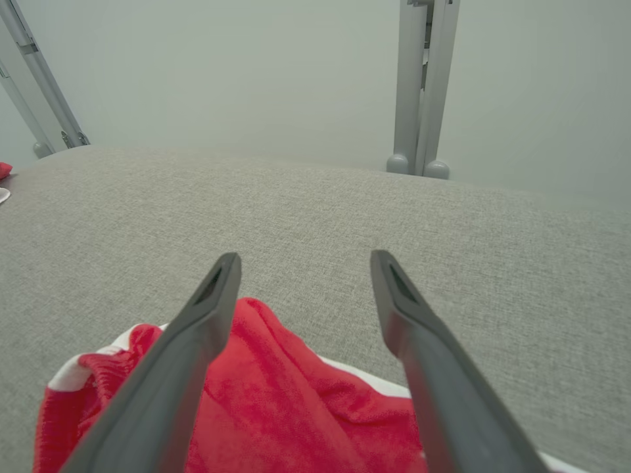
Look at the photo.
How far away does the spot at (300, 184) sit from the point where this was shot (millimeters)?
292

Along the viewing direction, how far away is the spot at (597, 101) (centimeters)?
42

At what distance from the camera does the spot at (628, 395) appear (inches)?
5

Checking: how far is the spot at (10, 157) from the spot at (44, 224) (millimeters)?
916

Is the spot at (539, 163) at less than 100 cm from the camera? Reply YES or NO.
YES

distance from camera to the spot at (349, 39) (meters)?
0.51

